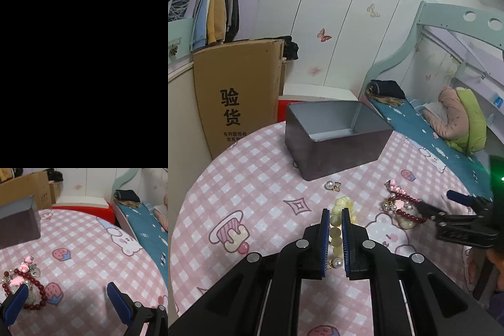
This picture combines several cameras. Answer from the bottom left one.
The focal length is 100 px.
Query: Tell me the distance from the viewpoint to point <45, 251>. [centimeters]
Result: ~16.0 centimetres
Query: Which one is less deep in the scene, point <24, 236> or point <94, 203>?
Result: Point <24, 236>
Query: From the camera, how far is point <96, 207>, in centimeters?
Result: ~110.1 centimetres
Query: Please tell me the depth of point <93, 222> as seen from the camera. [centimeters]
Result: ~22.7 centimetres
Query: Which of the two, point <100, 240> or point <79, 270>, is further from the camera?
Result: Point <100, 240>
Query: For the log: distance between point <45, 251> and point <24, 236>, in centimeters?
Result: ~5.6 centimetres
